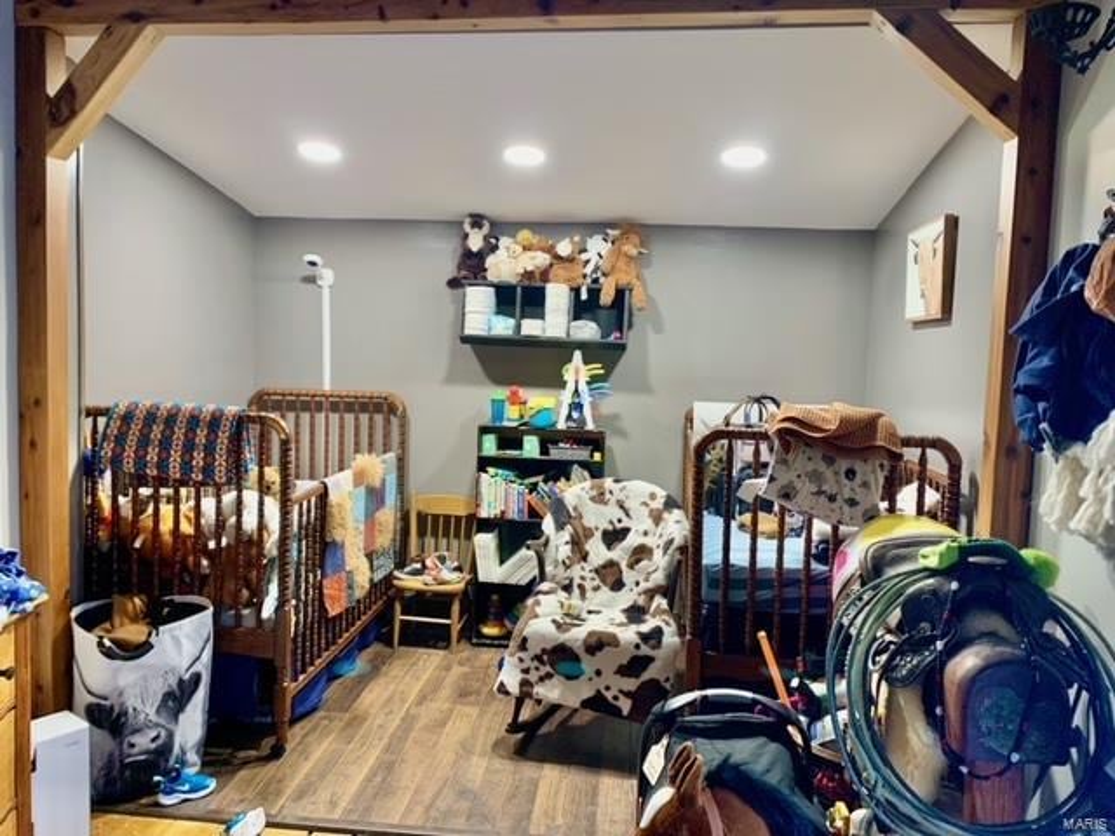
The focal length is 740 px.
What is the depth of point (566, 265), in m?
3.738
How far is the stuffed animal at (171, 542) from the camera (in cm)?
251.0
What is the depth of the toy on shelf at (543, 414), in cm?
378.9
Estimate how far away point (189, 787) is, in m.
2.264
